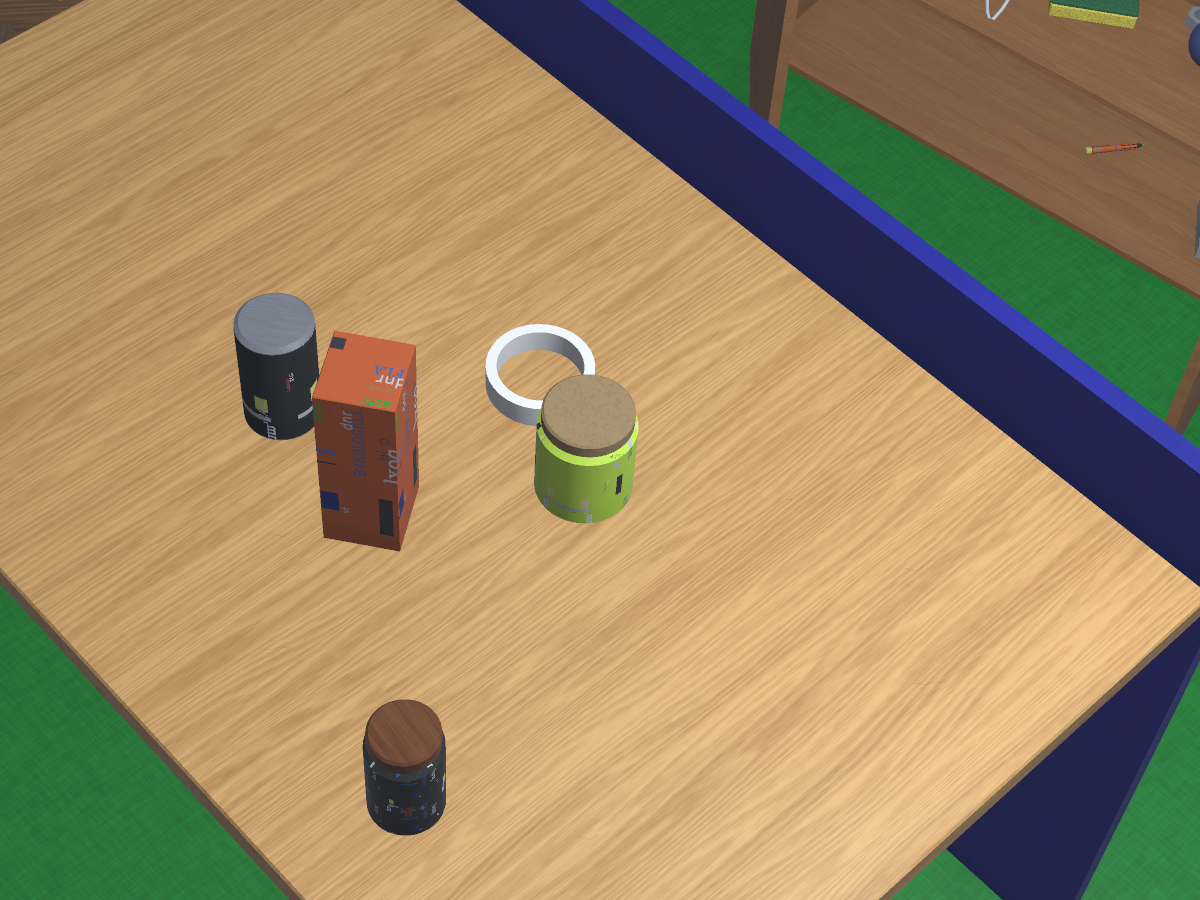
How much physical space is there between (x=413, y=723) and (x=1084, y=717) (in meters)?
0.552

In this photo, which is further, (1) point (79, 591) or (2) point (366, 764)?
(1) point (79, 591)

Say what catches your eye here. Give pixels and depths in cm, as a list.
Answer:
- can [277,364]: 181.3 cm
- jar [585,449]: 178.0 cm

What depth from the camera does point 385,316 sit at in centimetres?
198.7

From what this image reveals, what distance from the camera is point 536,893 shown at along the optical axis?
1.658 metres

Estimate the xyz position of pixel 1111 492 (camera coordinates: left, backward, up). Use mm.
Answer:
(-428, -1875, -36)

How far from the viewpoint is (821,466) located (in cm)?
191.1

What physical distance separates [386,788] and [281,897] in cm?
79.4

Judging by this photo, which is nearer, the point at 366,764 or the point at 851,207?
the point at 366,764

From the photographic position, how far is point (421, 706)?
1.623 meters

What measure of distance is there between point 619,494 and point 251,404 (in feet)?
1.039

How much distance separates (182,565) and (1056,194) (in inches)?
63.07

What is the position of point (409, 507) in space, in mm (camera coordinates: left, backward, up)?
(157, -1843, -47)

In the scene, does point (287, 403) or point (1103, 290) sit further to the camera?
point (1103, 290)

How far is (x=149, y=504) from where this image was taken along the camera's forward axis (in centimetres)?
185.2

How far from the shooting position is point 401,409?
171.5 cm

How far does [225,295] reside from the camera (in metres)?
1.992

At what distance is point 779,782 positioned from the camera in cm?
172.4
